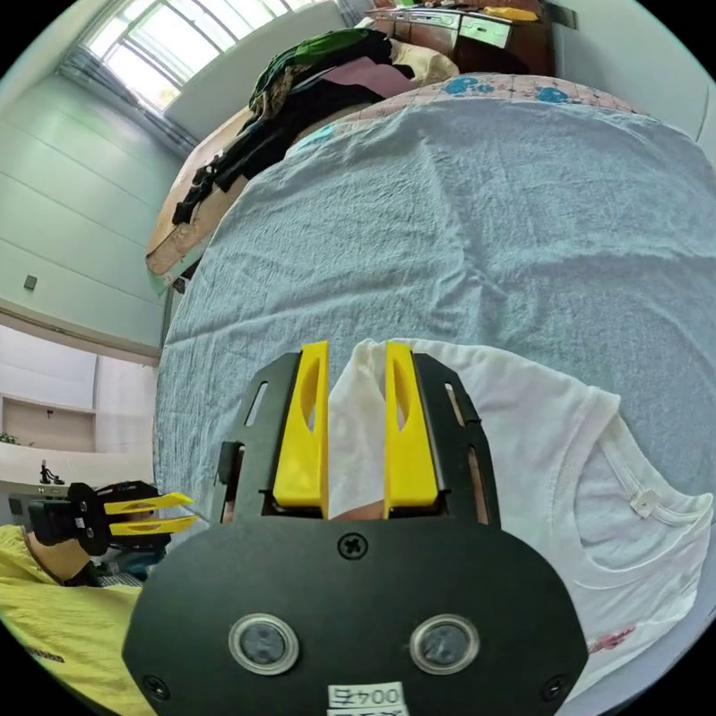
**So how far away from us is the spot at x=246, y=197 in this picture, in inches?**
That's 14.5 inches.

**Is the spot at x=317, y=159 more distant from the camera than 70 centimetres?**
no

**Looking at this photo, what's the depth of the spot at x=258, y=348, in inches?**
Maybe 11.7 inches.

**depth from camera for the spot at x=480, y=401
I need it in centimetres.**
It's roughly 17.9 centimetres from the lens.

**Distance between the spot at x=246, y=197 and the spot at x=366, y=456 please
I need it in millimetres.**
Roughly 454 millimetres.

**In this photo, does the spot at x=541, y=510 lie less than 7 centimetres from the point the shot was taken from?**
no

